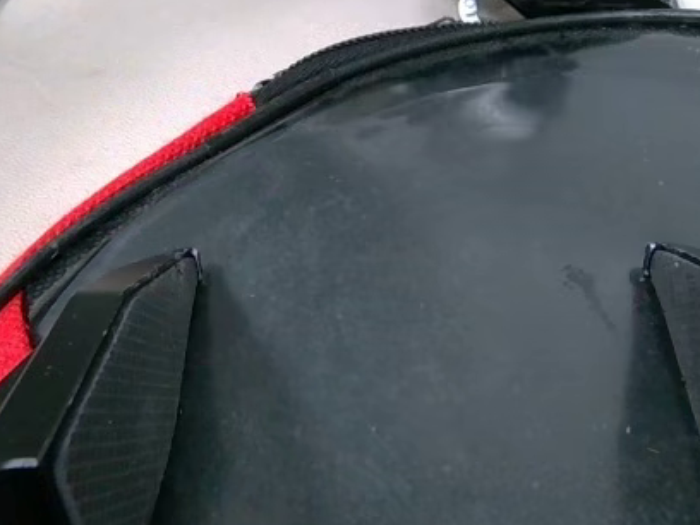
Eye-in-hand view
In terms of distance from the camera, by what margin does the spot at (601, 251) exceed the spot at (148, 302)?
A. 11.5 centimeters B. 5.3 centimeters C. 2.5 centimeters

C.

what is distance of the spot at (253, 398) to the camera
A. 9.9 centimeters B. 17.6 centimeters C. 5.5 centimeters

A.

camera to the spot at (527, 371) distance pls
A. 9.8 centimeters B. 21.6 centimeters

A.

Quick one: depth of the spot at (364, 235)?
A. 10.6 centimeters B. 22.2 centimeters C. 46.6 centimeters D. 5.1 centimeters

A.

